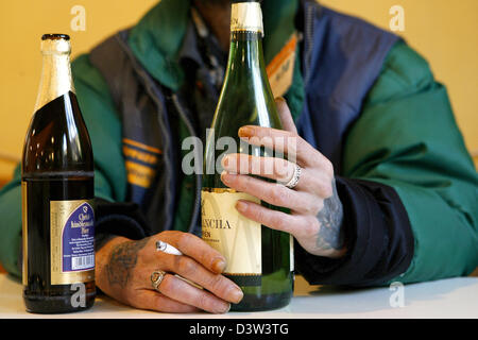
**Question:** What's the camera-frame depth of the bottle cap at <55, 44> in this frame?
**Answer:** Around 82.6 centimetres.

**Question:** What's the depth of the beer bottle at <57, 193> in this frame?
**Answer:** Around 81.4 centimetres.

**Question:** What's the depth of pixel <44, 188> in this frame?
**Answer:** Around 81.5 centimetres.

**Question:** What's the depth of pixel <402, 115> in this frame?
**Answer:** Around 121.7 centimetres.

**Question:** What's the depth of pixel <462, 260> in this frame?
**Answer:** Around 108.4 centimetres.

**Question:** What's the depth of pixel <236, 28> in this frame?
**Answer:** Around 85.4 centimetres.

